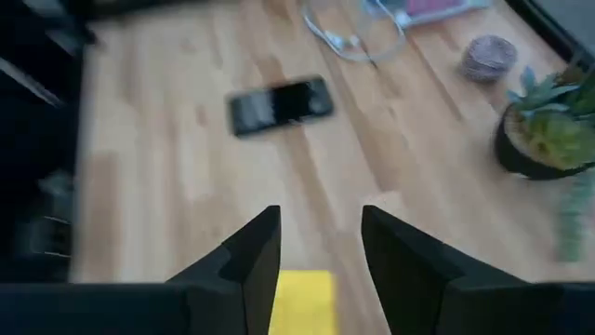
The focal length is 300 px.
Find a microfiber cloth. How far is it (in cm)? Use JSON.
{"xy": [304, 314], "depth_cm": 29.9}
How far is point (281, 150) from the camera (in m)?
0.424
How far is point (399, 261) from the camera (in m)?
0.077
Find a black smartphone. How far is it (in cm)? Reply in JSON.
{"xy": [270, 107], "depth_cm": 46.0}
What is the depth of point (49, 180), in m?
0.433
